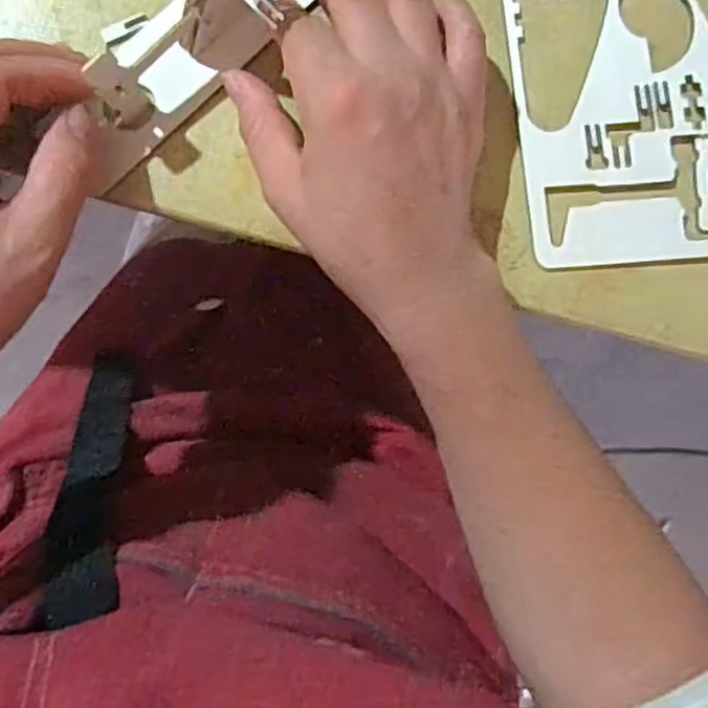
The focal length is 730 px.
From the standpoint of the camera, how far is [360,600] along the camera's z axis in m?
0.399

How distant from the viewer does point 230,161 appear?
0.327 meters

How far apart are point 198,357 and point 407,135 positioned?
326 millimetres

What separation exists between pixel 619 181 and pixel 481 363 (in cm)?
11.8

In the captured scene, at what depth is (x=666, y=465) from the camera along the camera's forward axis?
1245 millimetres

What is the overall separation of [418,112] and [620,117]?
0.119 m

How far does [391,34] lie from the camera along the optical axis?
0.930ft

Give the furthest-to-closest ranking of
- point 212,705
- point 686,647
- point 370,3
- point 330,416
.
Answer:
point 330,416
point 686,647
point 370,3
point 212,705

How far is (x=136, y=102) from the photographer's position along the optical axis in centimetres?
30.8

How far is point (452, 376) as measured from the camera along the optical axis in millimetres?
302

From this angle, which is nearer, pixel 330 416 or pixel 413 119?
pixel 413 119

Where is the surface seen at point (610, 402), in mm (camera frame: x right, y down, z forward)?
(385, 64, 1138)

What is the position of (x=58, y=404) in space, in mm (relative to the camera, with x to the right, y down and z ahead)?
(-210, 32, 522)

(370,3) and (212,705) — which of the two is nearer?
(212,705)

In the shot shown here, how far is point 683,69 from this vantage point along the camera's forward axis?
340 millimetres

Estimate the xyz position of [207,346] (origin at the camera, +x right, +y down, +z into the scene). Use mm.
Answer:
(-115, -10, 574)

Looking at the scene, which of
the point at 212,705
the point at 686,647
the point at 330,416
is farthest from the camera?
the point at 330,416

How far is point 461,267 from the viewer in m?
0.294

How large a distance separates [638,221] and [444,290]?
0.377 ft

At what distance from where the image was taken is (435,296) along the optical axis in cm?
29.0

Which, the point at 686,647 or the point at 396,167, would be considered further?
the point at 686,647

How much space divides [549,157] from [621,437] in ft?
2.910

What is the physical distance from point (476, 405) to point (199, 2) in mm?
204
